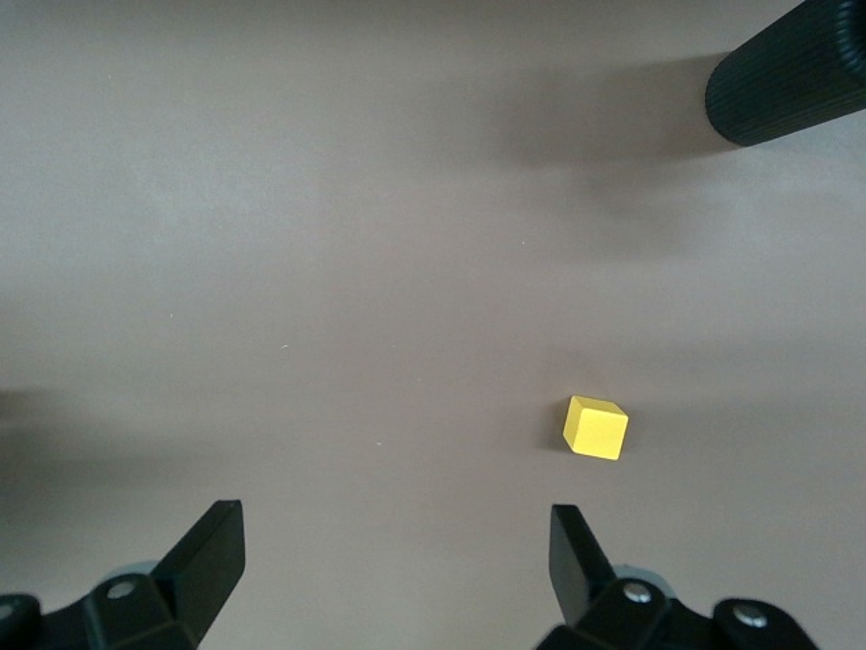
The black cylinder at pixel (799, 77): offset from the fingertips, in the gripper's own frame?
28.9 centimeters right, 22.1 centimeters up and 25.6 centimeters forward
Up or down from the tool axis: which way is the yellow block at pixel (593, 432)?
down
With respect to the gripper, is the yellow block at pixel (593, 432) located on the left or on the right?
right
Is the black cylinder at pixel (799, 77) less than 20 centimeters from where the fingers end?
no
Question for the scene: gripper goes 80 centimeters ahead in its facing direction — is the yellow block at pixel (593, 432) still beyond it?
no
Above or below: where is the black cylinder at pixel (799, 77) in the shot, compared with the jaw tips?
above
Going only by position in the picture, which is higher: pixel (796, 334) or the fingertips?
pixel (796, 334)
